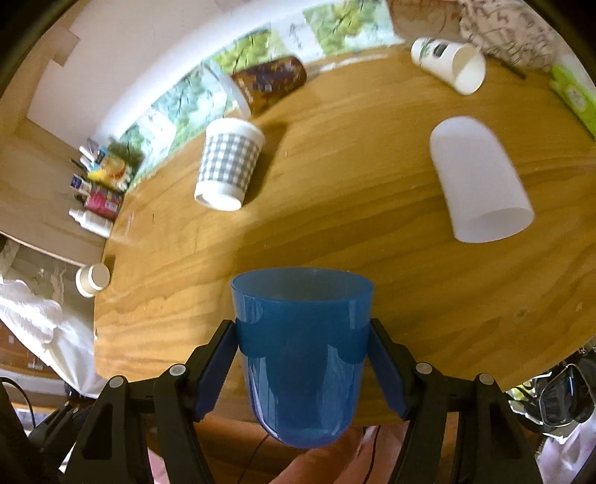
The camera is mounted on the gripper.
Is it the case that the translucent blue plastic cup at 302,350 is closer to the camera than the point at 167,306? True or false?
True.

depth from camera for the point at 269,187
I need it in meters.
Roughly 0.233 m.

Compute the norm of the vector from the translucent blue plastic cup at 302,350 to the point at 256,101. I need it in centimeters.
They're about 31.0 cm apart.

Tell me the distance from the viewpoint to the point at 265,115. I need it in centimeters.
Depth: 28.3 cm.

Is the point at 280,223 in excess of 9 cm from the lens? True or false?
True.

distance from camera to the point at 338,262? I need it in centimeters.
The point at 338,262 sits about 18.2 cm away.

